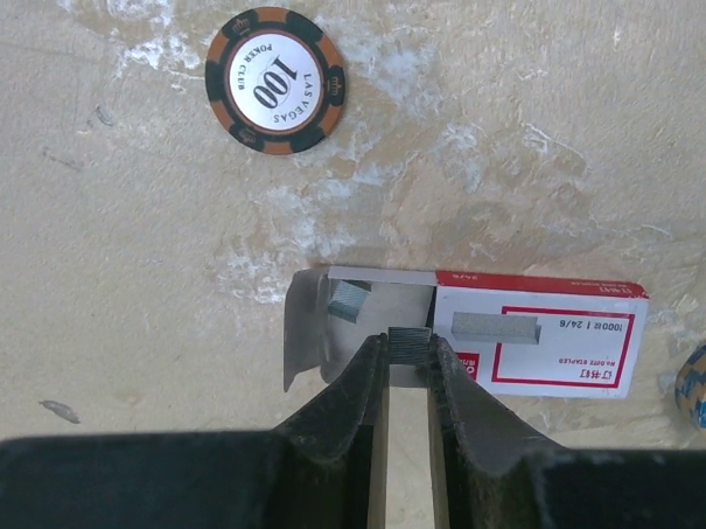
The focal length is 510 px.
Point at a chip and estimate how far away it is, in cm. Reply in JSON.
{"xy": [275, 76], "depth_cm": 14.4}
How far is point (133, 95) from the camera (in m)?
0.147
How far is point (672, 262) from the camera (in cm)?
16.9
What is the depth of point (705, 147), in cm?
15.7
